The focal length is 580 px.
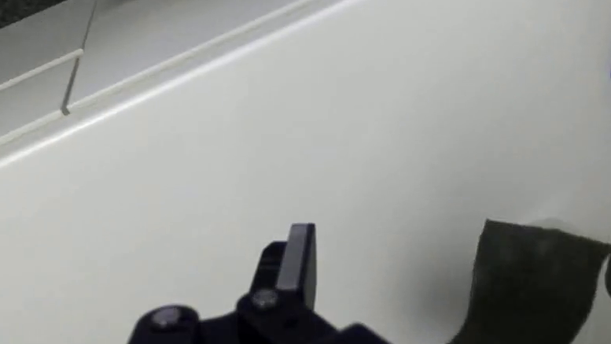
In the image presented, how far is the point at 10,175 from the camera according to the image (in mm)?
357

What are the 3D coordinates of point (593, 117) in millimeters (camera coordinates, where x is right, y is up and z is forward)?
(241, 46, 463)

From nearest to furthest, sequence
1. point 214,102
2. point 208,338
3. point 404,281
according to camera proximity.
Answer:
point 208,338
point 214,102
point 404,281

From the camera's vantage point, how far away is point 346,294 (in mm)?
467

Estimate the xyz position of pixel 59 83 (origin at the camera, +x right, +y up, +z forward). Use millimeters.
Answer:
(-193, 70, 481)

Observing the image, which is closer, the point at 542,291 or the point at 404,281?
the point at 542,291

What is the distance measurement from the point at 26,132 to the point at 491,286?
343 millimetres

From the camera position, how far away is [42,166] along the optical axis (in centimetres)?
35.8

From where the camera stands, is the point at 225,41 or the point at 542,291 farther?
the point at 542,291

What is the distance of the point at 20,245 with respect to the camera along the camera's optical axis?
0.374m

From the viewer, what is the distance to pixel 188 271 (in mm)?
413

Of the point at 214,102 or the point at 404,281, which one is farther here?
the point at 404,281

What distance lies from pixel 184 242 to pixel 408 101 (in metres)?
0.183

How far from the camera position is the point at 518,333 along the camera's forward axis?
44.2cm

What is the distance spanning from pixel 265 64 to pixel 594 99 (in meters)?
0.277

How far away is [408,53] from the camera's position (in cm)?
39.1

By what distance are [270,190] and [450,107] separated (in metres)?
0.145

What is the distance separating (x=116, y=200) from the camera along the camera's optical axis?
1.239 ft

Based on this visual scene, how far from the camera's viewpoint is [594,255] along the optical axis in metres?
0.415

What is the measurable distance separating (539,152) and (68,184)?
1.152 ft

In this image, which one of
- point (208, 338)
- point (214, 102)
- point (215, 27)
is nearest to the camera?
point (208, 338)

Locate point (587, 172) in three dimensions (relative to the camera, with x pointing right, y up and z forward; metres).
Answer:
(0.250, 0.000, 0.489)

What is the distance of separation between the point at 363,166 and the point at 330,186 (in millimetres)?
28
